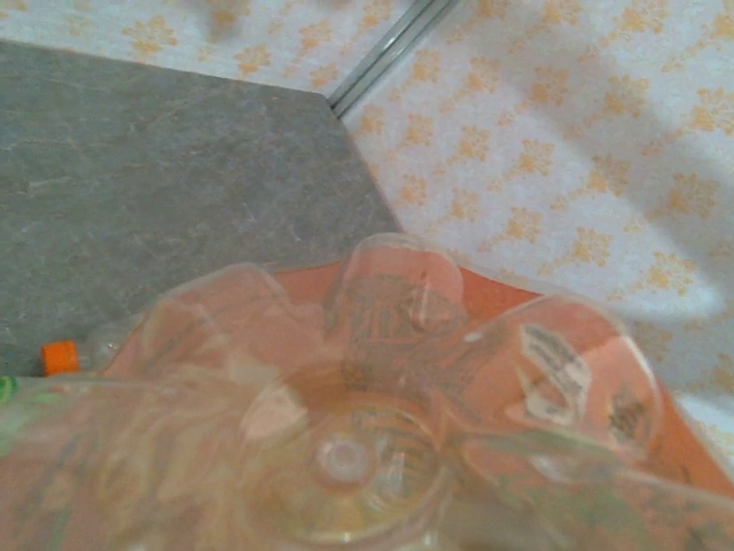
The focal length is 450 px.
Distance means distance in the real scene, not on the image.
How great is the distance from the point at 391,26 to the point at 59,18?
43.6cm

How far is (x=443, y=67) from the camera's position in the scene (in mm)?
671

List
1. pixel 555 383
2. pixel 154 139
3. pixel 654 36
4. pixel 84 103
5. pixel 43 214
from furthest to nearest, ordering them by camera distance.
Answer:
pixel 654 36, pixel 154 139, pixel 84 103, pixel 43 214, pixel 555 383

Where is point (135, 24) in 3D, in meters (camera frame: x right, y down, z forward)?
(-0.233, -0.261, 0.462)

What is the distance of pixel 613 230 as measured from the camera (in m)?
0.58

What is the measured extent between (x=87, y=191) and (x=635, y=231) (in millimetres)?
611

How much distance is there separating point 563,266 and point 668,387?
0.653 feet

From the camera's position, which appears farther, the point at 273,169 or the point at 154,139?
the point at 273,169

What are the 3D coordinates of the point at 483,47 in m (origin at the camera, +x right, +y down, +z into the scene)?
(0.172, -0.322, 0.631)

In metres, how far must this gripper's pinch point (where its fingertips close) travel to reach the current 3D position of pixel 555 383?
0.11

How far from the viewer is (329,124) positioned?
722 millimetres

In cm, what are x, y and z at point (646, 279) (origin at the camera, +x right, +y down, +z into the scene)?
(36.1, 0.4, 56.7)

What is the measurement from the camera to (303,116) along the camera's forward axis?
680mm

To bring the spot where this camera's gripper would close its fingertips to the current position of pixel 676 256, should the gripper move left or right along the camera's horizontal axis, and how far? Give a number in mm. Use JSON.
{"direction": "right", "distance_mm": 382}

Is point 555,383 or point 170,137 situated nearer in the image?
point 555,383

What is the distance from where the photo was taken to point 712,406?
550 millimetres

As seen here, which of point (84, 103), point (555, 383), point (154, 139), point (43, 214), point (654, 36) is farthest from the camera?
point (654, 36)

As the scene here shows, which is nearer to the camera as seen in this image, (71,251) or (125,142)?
(71,251)

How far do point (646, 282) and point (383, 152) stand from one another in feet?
1.43

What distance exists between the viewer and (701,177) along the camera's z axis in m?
0.51

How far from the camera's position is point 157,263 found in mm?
408

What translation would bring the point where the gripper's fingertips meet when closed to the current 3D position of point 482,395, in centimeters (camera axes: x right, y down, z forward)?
(4.2, 0.8, 6.9)

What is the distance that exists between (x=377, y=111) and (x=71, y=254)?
538mm

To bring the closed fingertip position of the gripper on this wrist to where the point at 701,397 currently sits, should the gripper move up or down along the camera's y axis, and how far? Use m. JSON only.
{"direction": "down", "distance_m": 0.116}

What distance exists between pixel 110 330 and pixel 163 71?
35.0cm

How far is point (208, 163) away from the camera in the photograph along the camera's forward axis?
506 millimetres

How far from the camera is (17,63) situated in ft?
1.32
